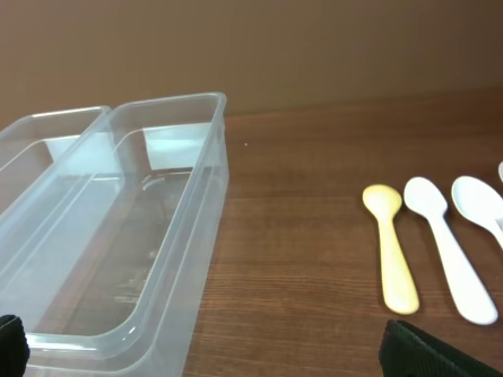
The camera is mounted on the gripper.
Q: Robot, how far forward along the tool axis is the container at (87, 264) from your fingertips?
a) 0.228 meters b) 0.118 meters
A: a
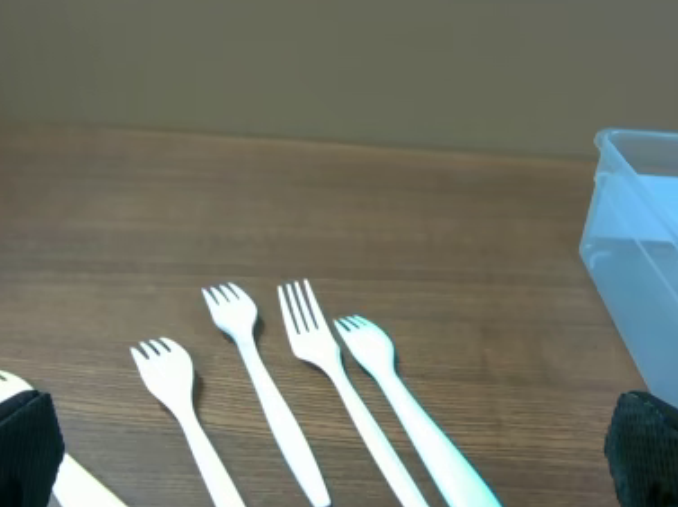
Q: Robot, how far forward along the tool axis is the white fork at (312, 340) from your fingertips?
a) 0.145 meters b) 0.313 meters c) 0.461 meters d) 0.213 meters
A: d
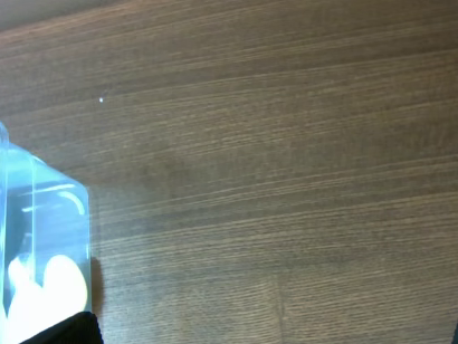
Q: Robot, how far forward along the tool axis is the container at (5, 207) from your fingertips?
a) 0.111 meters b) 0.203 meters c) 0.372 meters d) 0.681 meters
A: a
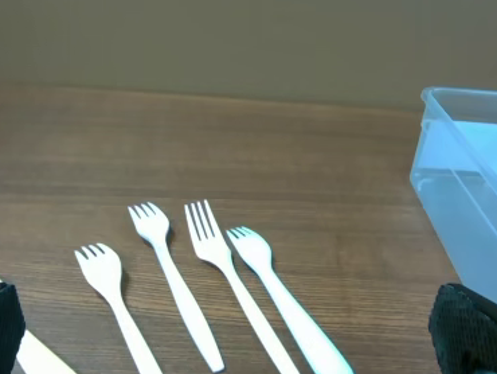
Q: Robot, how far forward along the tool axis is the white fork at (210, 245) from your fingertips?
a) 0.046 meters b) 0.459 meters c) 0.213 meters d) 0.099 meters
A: c
